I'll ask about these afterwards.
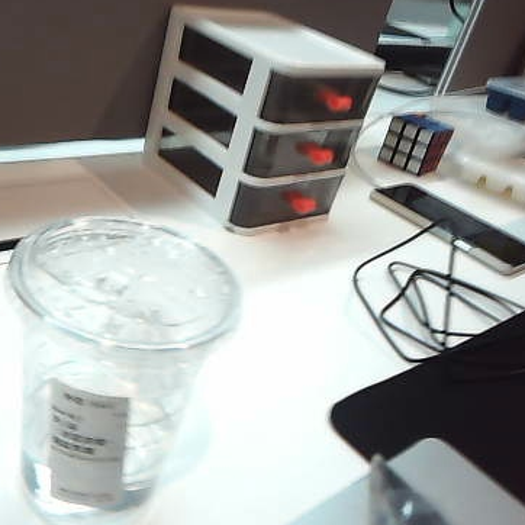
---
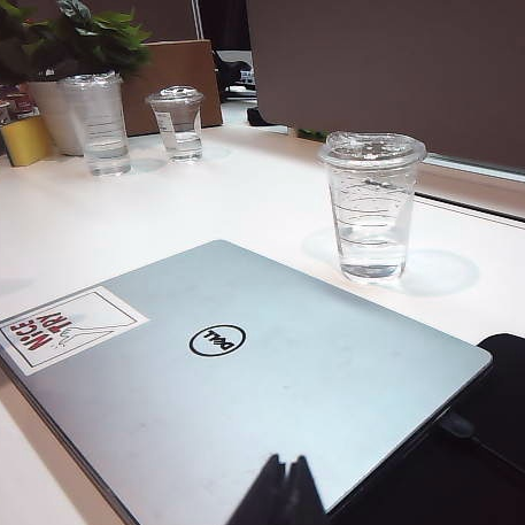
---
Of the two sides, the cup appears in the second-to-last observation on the left.
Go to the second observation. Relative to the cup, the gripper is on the left.
